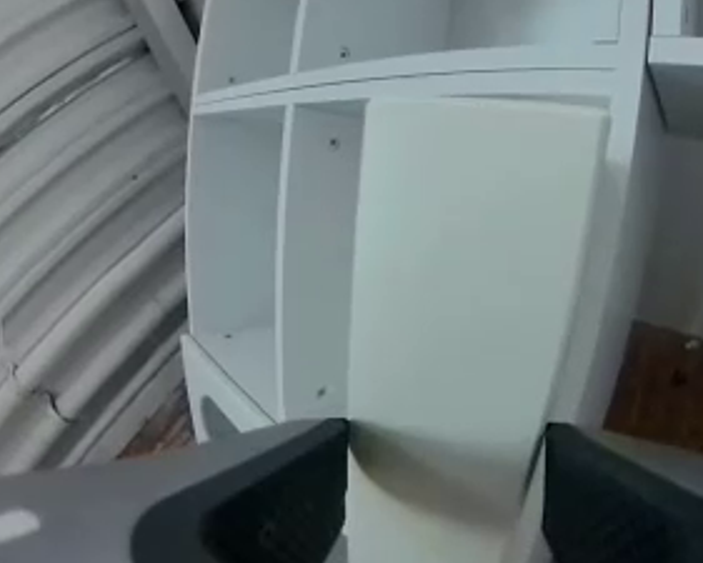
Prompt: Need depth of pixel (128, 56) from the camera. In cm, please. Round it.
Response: about 125 cm

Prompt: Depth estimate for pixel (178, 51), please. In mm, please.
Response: about 1164 mm

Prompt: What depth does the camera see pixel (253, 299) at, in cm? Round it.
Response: about 74 cm

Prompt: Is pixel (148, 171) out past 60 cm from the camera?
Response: yes

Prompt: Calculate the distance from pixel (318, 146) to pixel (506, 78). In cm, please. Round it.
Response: about 24 cm

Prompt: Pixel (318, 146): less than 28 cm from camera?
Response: no

